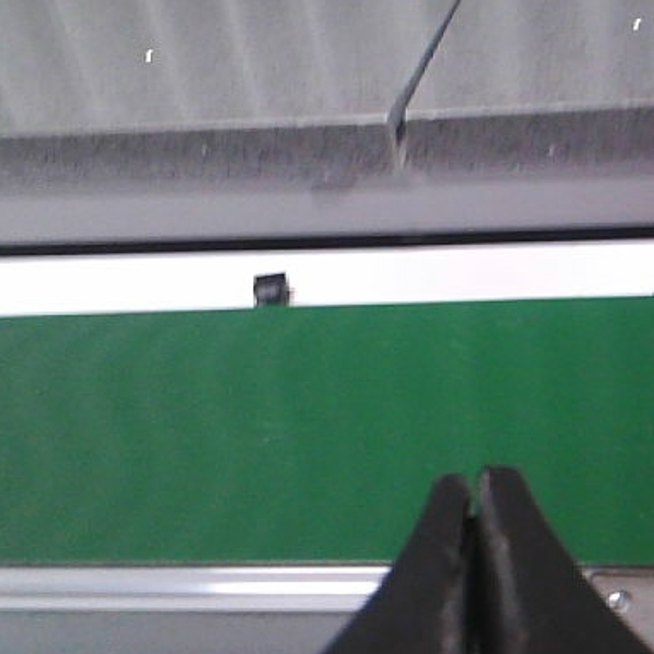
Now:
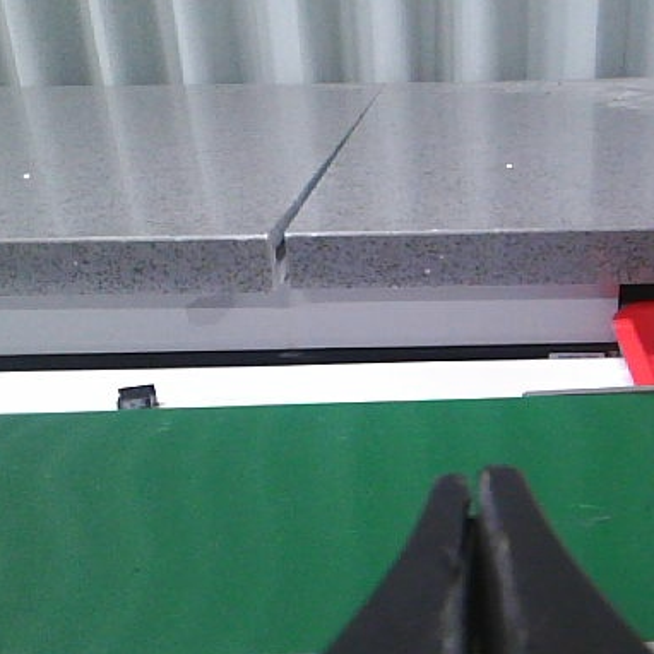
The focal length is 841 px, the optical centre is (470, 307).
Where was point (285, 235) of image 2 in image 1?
[404, 115]
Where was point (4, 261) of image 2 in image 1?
[136, 148]
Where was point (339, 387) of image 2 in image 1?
[462, 270]
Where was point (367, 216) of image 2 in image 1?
[485, 91]
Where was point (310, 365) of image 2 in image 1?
[432, 246]
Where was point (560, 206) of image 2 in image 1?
out of view
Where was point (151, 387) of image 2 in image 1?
[282, 276]
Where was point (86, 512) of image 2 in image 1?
[232, 411]
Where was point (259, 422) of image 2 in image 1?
[387, 319]
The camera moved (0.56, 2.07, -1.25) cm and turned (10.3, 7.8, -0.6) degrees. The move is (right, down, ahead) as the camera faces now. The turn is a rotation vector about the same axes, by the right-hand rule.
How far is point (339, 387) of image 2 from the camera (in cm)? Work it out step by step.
In image 1: (462, 270)
Lens distortion: small
With the camera's turn undone = (462, 270) rotated by (-10.3, -7.8, 0.6) degrees = (345, 422)
Shift in y = 422 - 387 = 35 px
Pixels from centre = 422 - 307 = 115 px
Depth = (focal length × move down - pixels from centre × move ahead) / shift = (841 × 2.07 - 115 × (-1.25)) / 35 = (1740.87 - (-143.75)) / 35 = 1884.62 / 35 = 53.8 cm
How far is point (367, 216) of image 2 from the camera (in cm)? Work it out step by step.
In image 1: (485, 91)
Lens distortion: small
With the camera's turn undone = (485, 91) rotated by (-10.3, -7.8, 0.6) degrees = (372, 246)
Shift in y = 246 - 216 = 30 px
Pixels from centre = 246 - 307 = -61 px
Depth = (focal length × move down - pixels from centre × move ahead) / shift = (841 × 2.07 - (-61) × (-1.25)) / 30 = (1740.87 - 76.25) / 30 = 1664.62 / 30 = 55.5 cm
